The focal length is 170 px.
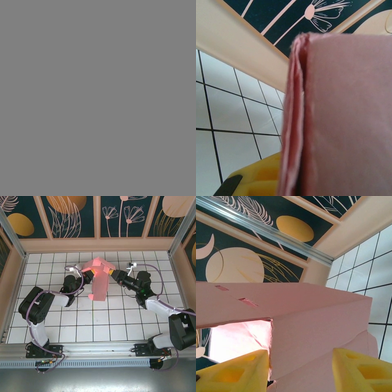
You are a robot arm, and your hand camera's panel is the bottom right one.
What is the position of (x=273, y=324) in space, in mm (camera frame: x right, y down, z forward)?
(-11, 17, 90)

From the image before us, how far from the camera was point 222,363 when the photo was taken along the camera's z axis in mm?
74

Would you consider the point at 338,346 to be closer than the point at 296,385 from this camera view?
No

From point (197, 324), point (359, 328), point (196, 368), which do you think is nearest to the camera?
point (197, 324)

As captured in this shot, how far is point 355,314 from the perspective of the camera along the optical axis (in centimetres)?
16.8

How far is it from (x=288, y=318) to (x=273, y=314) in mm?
10

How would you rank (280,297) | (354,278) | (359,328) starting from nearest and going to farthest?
(280,297) → (359,328) → (354,278)

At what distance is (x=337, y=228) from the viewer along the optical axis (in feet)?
2.081

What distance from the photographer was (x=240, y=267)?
763 mm

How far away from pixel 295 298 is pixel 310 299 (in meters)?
0.013

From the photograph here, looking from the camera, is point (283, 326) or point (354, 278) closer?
point (283, 326)

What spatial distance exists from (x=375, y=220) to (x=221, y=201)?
63.6cm

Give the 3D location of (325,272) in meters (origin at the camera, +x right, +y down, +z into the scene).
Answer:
(0.167, -0.111, 0.871)

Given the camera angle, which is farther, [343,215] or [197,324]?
[343,215]

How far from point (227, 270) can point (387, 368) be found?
77.1cm

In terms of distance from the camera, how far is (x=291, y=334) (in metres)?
0.102

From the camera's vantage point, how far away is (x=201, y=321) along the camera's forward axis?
0.070 metres

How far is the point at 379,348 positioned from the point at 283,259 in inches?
23.58

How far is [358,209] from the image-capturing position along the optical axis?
20.41 inches

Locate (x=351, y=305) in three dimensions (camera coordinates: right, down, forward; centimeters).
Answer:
(5.5, 1.1, 15.8)

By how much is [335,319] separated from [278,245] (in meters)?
0.737

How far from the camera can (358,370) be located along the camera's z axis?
67mm

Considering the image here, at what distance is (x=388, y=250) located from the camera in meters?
0.445
